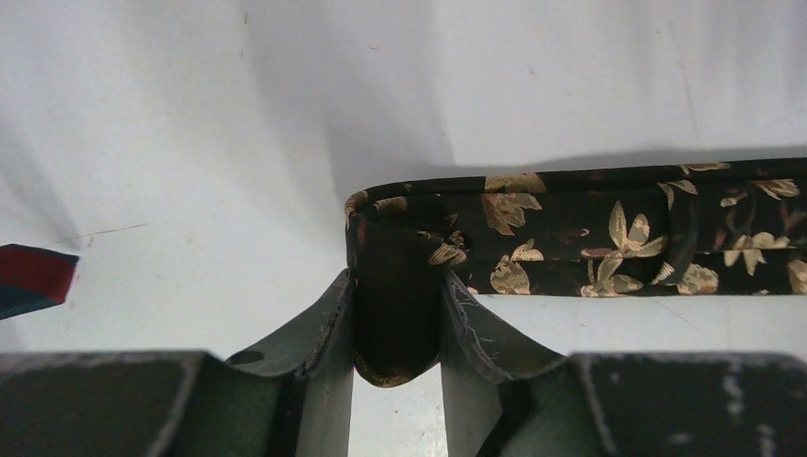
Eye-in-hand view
the fabric at (37, 268) horizontal offset from tool tip (cm; count right as positive) ... -16
